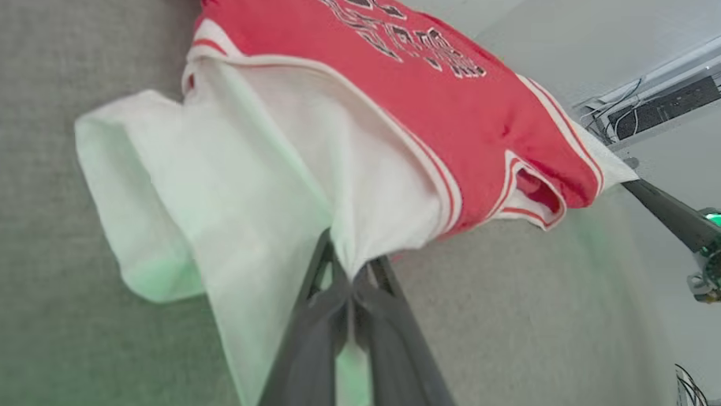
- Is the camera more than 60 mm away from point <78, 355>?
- yes
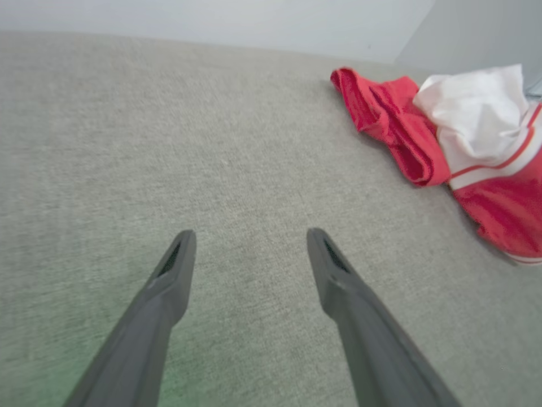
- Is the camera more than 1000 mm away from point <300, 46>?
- no
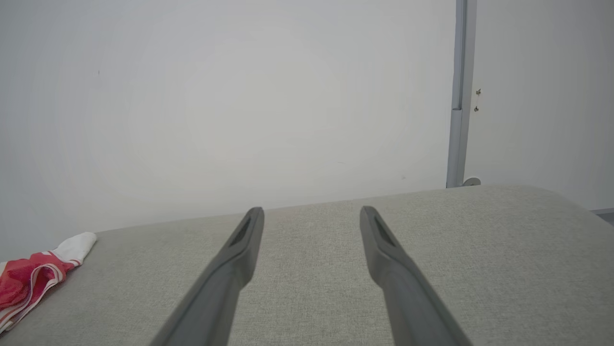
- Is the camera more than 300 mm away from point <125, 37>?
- yes
